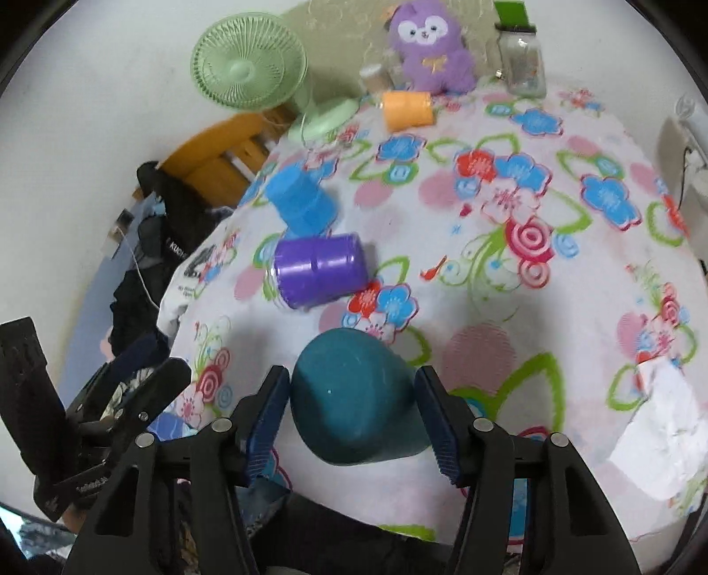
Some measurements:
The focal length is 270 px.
Pulled directly away from the camera, would the orange cup seen at (404, 109) lead the way ahead of the blue cup seen at (352, 402)? yes
With two side-by-side cameras at this spot, which would have the bigger pixel offset between views: the blue cup seen at (352, 402) or the purple cup seen at (313, 270)? the blue cup
Which of the orange cup seen at (404, 109) or the blue cup seen at (352, 402) leaves more empty space between itself and the top of the image? the blue cup
